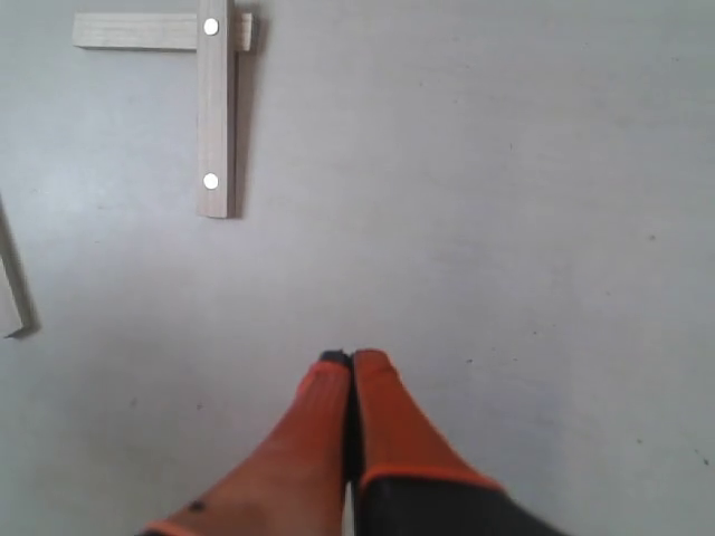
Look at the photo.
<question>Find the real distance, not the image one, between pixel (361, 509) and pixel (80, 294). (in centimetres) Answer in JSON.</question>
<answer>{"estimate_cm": 26.3}</answer>
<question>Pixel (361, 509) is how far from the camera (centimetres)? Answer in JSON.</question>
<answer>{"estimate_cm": 9.3}</answer>
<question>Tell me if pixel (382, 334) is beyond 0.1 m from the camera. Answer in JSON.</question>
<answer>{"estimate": true}</answer>
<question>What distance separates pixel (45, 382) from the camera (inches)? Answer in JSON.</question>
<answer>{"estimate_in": 12.3}</answer>
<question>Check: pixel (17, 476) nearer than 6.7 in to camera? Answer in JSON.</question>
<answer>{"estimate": false}</answer>
